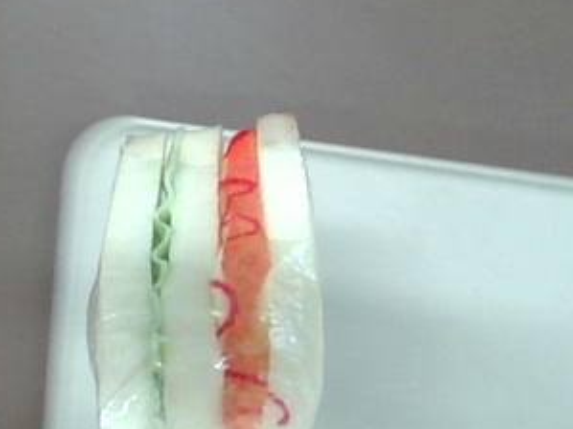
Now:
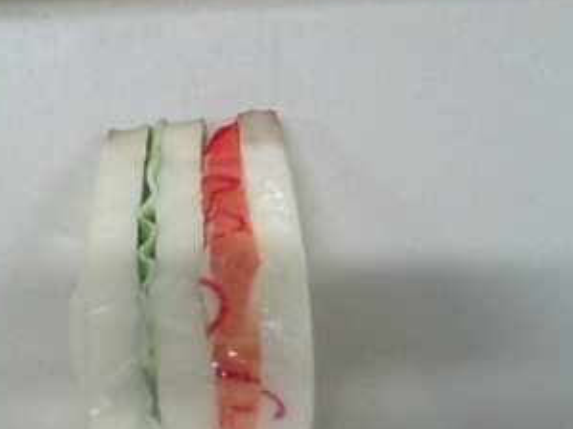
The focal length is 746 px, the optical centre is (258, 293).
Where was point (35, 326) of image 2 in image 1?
[350, 317]
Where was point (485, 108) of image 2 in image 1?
out of view
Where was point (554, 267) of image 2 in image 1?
out of view
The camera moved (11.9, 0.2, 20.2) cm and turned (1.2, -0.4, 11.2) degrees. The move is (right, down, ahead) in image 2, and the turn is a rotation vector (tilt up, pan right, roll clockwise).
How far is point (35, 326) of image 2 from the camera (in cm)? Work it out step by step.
Match in image 1: (350, 317)
Lens distortion: small
Without the rotation = (350, 317) rotated by (-1.2, 0.4, -11.2) degrees = (360, 314)
Disparity in x = 360 - 35 = 325 px
Pixels from centre = 360 - 258 = 102 px
Depth = (focal length × move right - pixels from centre × move ahead) / disparity = (746 × 11.9 - 102 × 20.2) / 325 = (8877.4 - 2060.4) / 325 = 6817 / 325 = 21.0 cm
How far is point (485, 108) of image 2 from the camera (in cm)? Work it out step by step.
Match in image 1: out of view, so can't triangulate
Depth by eye ≈ 20.7 cm
